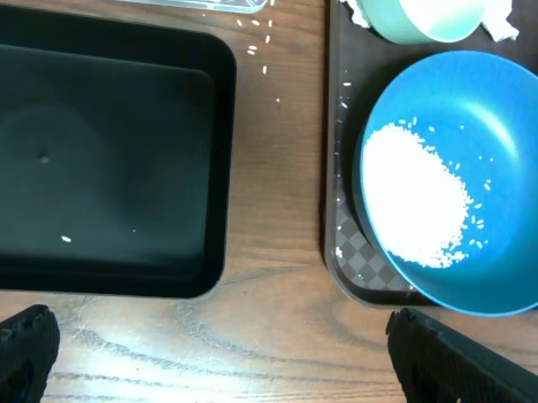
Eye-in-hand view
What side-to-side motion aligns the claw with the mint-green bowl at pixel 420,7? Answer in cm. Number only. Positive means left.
-17.8
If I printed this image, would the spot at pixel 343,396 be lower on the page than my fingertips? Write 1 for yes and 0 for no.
1
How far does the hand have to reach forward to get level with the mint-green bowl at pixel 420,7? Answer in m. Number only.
0.306
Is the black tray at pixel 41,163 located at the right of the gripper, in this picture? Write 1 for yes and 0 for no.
0
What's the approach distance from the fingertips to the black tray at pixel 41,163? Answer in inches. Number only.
7.2
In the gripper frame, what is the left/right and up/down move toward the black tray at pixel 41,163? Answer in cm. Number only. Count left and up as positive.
(13.1, -2.5)
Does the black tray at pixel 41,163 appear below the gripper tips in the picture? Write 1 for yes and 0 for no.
0
